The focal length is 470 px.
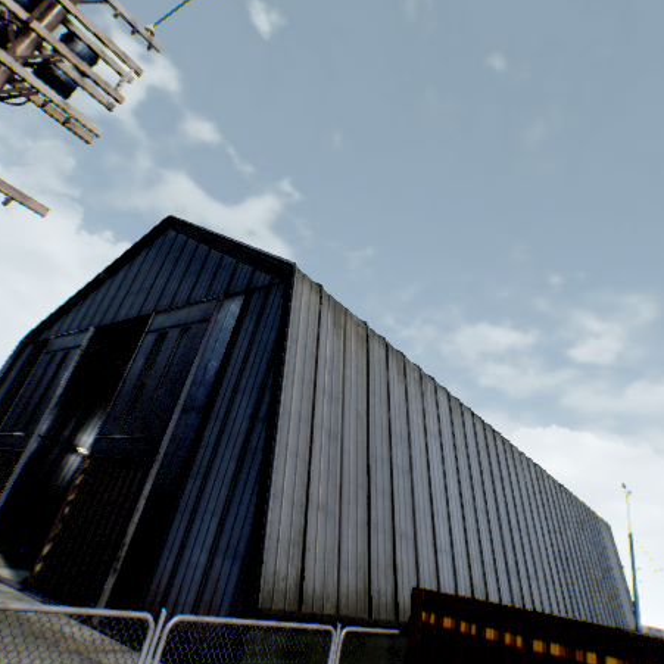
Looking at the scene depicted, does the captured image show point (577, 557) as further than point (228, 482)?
Yes

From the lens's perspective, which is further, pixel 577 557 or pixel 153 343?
pixel 577 557

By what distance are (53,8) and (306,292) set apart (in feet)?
35.4

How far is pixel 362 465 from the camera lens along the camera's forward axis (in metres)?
15.6

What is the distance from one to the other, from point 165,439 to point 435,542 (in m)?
10.2

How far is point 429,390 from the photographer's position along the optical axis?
21.7 m

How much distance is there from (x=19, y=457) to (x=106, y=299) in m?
8.32

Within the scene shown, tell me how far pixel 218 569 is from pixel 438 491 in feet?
32.5

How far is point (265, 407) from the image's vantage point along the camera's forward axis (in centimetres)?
1407

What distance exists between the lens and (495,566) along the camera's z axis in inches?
841

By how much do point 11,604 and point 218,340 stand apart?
12.3m

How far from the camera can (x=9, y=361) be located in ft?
99.3

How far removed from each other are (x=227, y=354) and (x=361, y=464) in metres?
5.73

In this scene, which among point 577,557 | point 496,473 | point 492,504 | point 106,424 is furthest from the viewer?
point 577,557

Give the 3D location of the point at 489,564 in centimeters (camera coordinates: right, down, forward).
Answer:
(695, 1012, 2104)

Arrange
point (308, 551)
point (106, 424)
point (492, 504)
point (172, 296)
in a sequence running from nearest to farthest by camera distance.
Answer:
point (308, 551) → point (106, 424) → point (172, 296) → point (492, 504)

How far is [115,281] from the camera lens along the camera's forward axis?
1053 inches

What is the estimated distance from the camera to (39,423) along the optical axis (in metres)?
23.2

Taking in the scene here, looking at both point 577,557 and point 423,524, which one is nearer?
point 423,524

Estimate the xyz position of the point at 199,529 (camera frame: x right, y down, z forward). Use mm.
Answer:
(-3501, 5251, 13446)

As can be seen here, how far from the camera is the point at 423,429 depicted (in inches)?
786

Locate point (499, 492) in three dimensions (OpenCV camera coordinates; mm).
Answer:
(8876, 8386, 24926)

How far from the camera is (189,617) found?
6.77 metres
